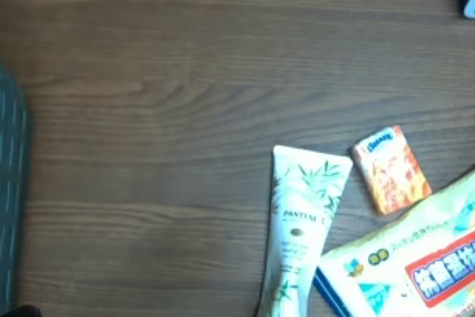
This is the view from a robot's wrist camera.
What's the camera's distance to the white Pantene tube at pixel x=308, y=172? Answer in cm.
48.1 cm
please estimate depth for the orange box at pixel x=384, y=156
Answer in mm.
483 mm
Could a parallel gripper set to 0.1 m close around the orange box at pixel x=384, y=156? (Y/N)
Y
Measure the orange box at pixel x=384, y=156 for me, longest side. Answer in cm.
7.7 cm
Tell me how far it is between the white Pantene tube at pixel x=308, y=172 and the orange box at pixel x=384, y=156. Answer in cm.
7.4 cm
